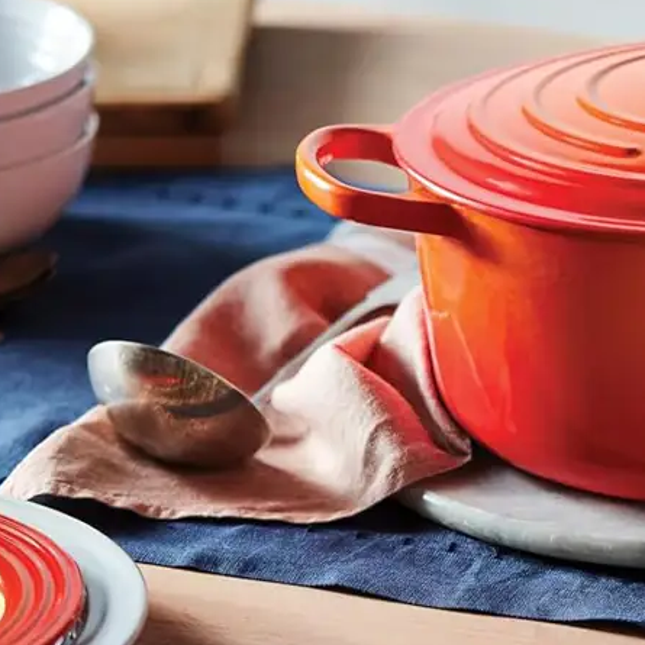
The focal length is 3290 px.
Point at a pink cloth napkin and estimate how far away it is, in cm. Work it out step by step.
Position in the image: (309, 413)
Edge pixels: (0, 492), (428, 351)
Apparent span = √((428 − 0)² + (492 − 351)²) = 451 px
True span ≈ 17.8 cm
Distance from the camera = focal length × true span / apparent span = 3290 × 17.8 / 451 = 129.8 cm
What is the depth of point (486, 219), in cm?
121.0
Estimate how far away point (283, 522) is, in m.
1.256
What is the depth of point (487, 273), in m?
1.222
